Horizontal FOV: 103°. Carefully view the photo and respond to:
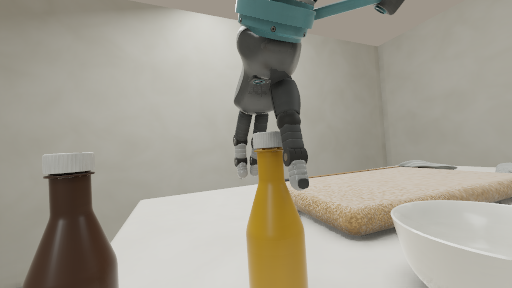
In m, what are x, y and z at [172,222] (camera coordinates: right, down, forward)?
(-0.227, 0.213, 0.560)

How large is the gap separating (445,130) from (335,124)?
1212 millimetres

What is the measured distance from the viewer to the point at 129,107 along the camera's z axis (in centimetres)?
185.6

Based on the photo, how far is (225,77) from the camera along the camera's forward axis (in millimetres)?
2209

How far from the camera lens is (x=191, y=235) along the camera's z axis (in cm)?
46.3

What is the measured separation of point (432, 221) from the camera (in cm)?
29.5

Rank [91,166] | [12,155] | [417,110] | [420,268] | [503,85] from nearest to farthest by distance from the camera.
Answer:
[91,166] < [420,268] < [12,155] < [503,85] < [417,110]

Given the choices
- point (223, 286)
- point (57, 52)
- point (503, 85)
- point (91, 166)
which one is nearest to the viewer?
point (91, 166)

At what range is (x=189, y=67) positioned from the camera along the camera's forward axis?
6.798 ft

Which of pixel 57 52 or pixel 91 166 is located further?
pixel 57 52

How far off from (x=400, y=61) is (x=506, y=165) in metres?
2.489

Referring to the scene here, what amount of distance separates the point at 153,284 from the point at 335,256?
0.280 m

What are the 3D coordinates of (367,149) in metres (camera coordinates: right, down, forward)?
(1.596, 0.079, 2.952)

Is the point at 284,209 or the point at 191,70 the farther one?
the point at 191,70

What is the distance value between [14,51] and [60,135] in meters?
0.704

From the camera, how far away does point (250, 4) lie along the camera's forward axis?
0.148m

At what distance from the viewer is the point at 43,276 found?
0.152 metres

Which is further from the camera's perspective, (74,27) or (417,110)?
(417,110)

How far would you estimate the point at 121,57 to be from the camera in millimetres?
1852

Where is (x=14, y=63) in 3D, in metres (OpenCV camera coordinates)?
(-1.851, -0.617, 1.581)

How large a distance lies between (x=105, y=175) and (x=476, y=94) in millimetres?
3701

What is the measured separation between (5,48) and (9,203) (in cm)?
117.0

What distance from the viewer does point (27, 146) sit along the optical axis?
1585 mm
